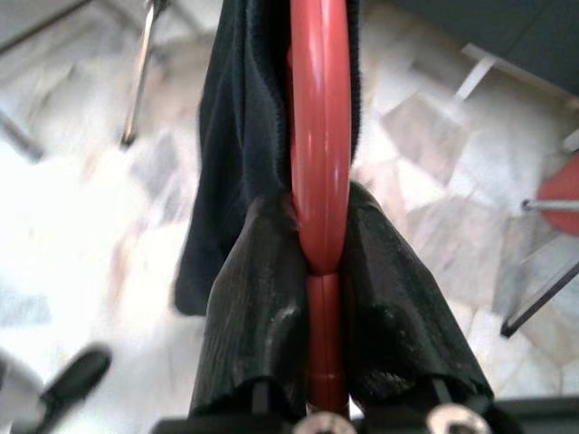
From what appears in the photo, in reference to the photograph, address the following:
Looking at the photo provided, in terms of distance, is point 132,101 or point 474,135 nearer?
point 132,101

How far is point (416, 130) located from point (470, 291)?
1.692 ft

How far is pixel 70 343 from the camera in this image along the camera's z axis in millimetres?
749

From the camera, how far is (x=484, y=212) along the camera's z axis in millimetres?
1046

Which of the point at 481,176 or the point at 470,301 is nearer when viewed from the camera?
the point at 470,301

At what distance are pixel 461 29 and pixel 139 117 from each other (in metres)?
0.926

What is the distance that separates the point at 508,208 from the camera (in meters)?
1.065

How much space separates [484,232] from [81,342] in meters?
1.025

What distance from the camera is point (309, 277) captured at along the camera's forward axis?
65 millimetres

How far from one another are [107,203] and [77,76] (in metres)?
0.443

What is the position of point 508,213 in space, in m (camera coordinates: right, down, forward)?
(0.631, 0.001, 1.056)

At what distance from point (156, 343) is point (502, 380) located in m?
0.783

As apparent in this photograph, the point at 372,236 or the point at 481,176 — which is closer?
the point at 372,236

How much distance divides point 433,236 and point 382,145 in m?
0.314

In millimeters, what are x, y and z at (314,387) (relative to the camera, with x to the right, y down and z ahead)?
(4, 31, 66)

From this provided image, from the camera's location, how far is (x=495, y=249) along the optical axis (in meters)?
0.995

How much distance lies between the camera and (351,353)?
63 millimetres

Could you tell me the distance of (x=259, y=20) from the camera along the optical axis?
0.079m

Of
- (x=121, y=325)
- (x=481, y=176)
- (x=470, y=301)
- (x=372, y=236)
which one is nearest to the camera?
(x=372, y=236)

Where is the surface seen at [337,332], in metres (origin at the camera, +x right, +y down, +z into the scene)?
(0.008, 0.021, 0.065)

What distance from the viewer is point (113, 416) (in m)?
0.701

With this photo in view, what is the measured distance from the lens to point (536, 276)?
97.5 centimetres

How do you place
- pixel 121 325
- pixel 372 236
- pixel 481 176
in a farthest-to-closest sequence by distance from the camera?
pixel 481 176, pixel 121 325, pixel 372 236
